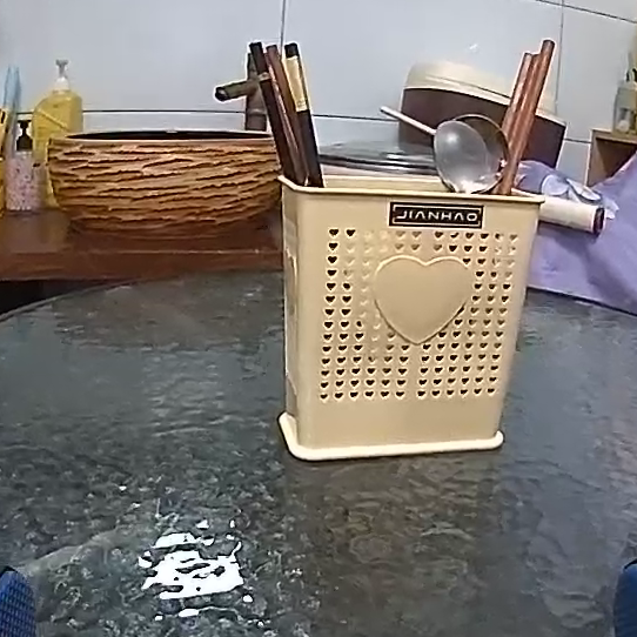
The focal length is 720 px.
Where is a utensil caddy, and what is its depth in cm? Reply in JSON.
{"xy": [408, 319], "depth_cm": 40.0}
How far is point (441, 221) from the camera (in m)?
0.383
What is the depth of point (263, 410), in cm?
48.9
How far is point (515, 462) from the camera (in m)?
0.433
